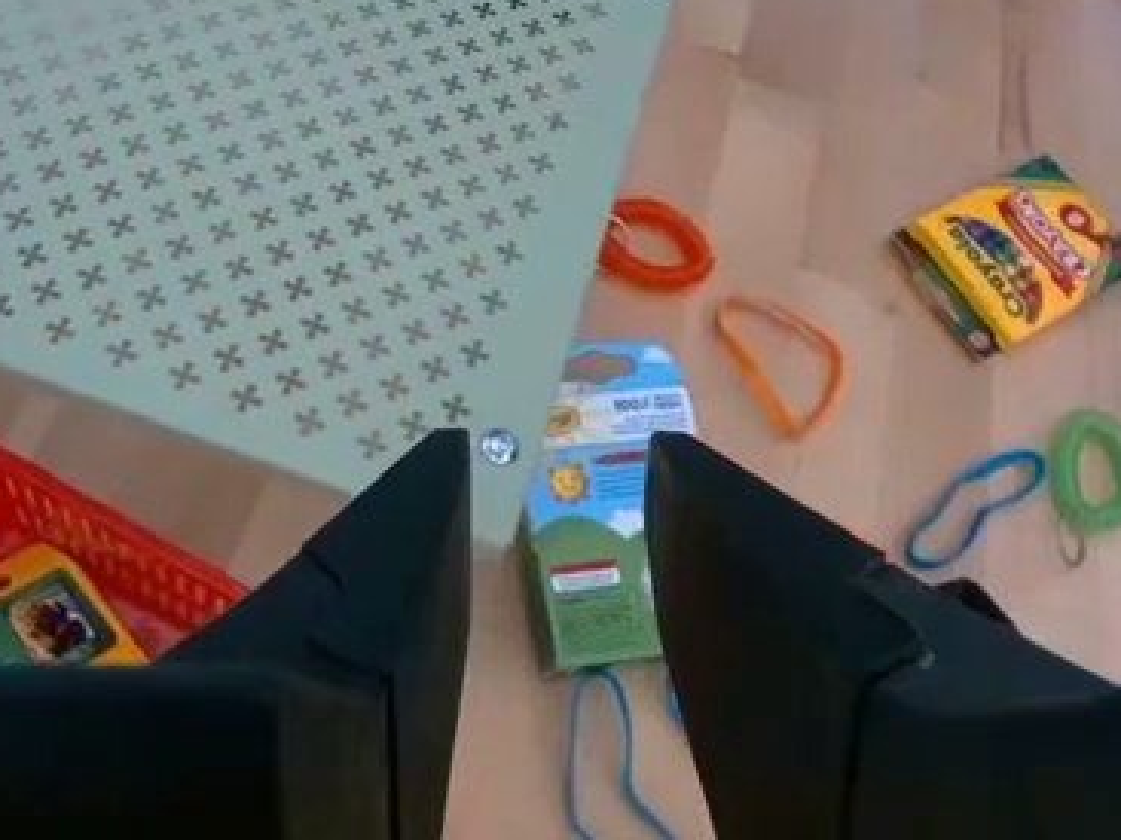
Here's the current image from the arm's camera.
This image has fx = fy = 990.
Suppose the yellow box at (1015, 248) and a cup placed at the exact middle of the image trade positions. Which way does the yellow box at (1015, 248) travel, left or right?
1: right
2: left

2

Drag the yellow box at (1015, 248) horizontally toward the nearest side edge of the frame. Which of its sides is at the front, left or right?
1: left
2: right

2

